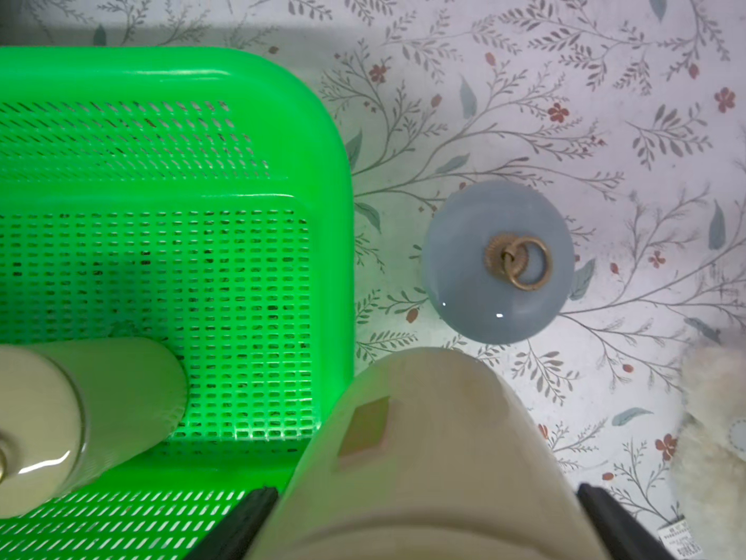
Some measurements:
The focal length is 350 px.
Robot gripper question: is the green basket located at (137, 180) more than 20 inches from the fingertips in a straight line?
[A] No
[B] Yes
=> [A] No
Quick one: left or right to back the gripper off from the beige canister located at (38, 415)?
[A] right
[B] left
=> [A] right
As seen in the frame, should the beige canister be carried up or down to reach the green basket located at (137, 180)?
[A] down
[B] up
=> [B] up
Quick one: is the green basket located at (137, 180) closer to the lens than the beige canister, or farther?
[A] farther
[B] closer
=> [A] farther
